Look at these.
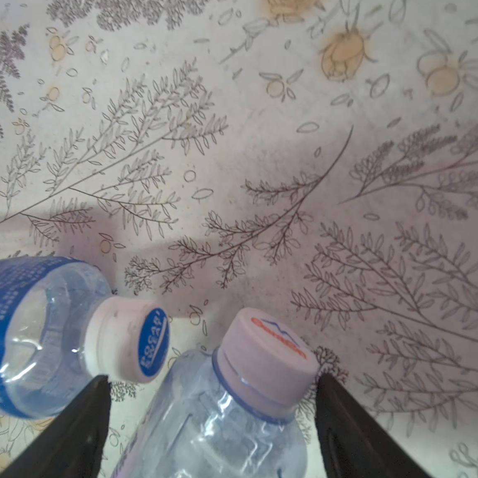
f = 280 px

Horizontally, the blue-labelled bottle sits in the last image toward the left.
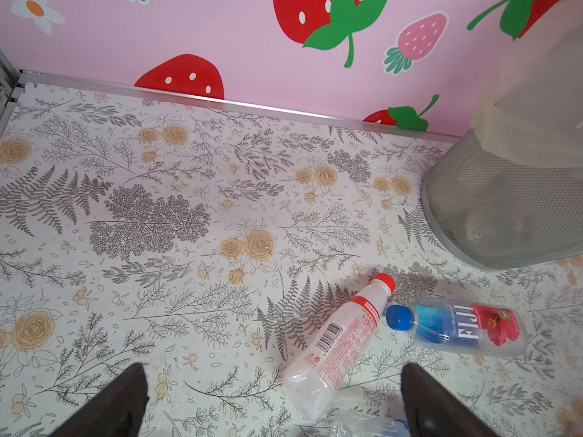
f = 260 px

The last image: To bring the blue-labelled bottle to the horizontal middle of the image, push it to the left.
